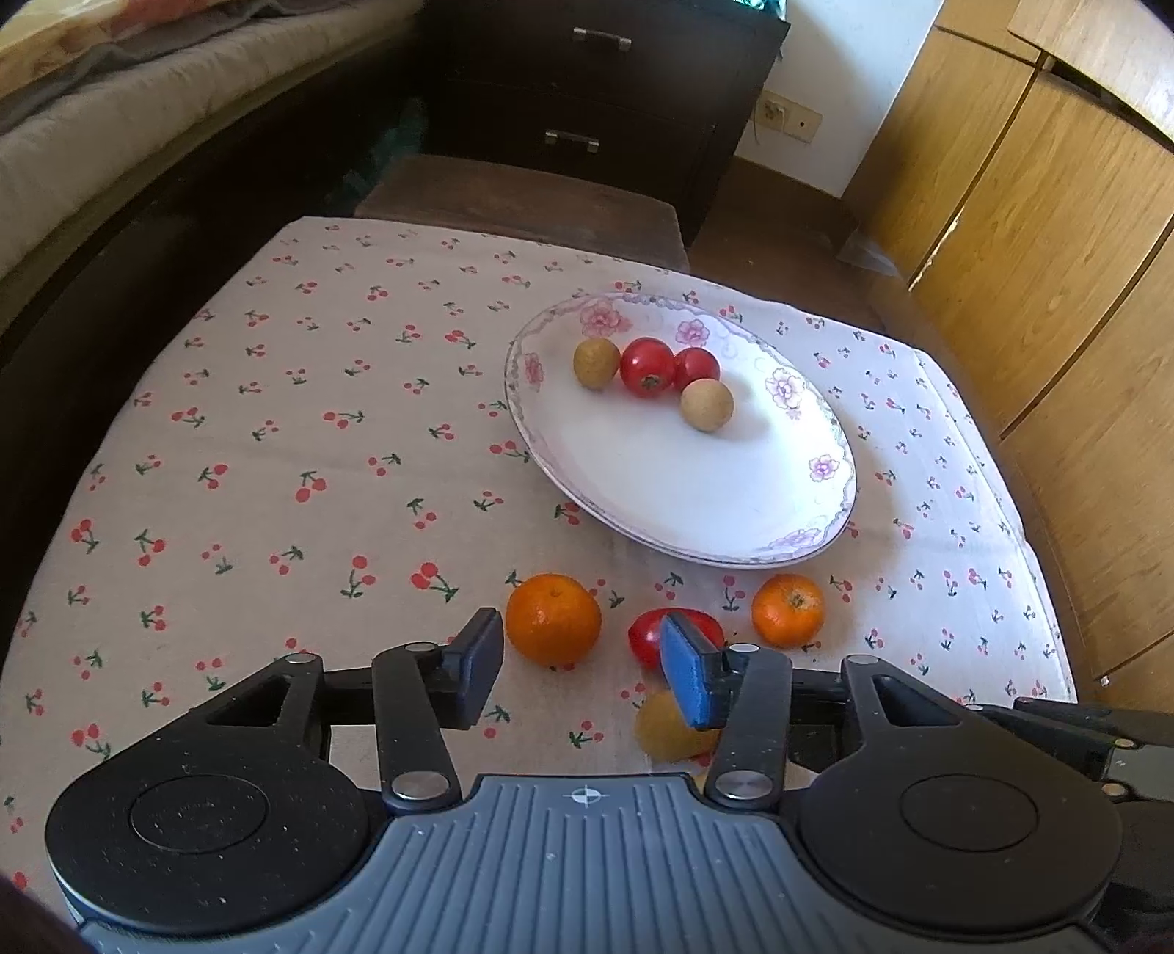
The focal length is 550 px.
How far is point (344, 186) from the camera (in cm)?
56.6
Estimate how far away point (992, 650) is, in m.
0.26
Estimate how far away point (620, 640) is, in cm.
21.7
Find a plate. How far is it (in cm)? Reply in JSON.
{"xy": [756, 494], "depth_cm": 27.6}
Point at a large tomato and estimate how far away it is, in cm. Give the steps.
Location: (646, 362)
Opposite edges: (647, 337), (647, 397)
Apparent size = 397 - 337 = 60 px
Actual size: about 3.3 cm
Depth = focal length * actual size / apparent size = 550 * 3.3 / 60 = 30.2 cm
